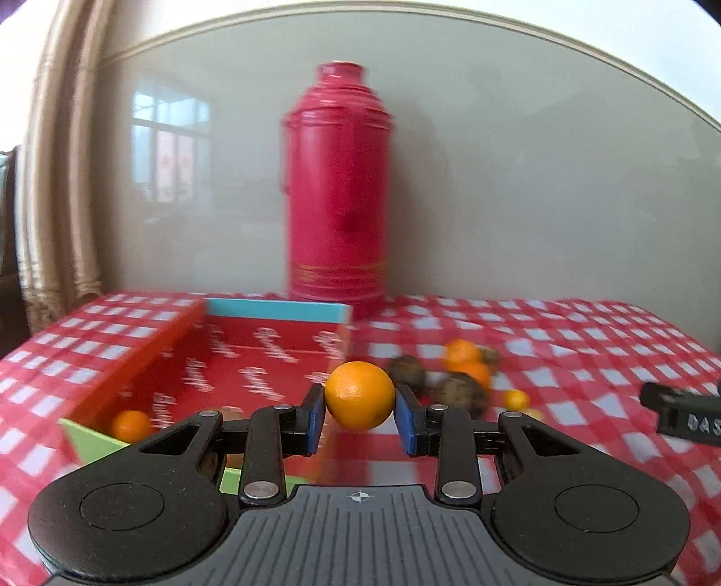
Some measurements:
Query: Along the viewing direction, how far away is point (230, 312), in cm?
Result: 35.4 centimeters
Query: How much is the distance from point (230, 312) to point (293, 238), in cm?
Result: 13.5 centimeters
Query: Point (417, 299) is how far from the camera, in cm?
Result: 53.2 centimeters
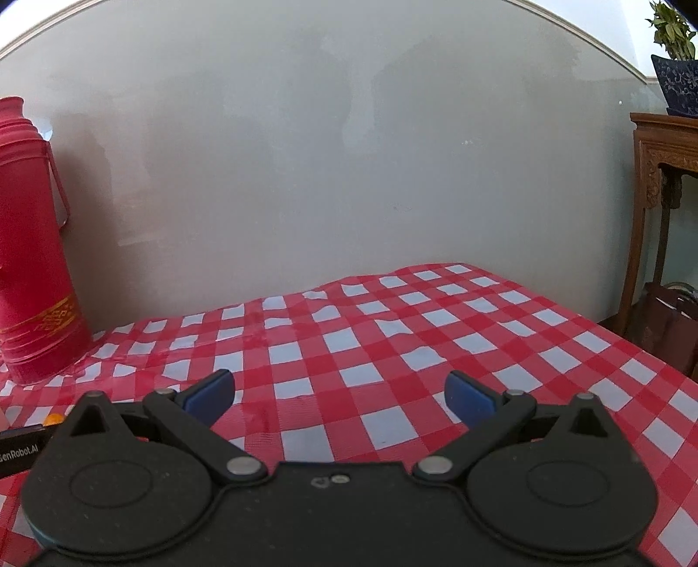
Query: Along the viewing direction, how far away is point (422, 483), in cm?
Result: 5.2 centimeters
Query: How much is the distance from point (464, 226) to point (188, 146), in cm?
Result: 43.2 centimeters
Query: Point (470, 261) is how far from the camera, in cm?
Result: 52.0 centimeters
